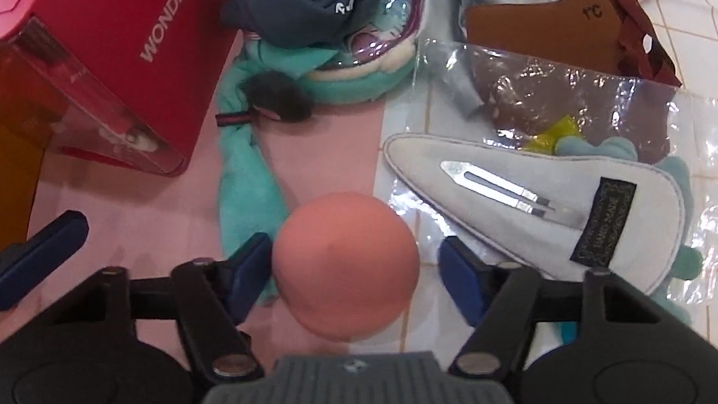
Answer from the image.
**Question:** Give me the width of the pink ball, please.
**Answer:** 4.3cm.

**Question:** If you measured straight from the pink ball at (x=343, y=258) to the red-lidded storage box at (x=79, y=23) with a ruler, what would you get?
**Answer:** 11.0cm.

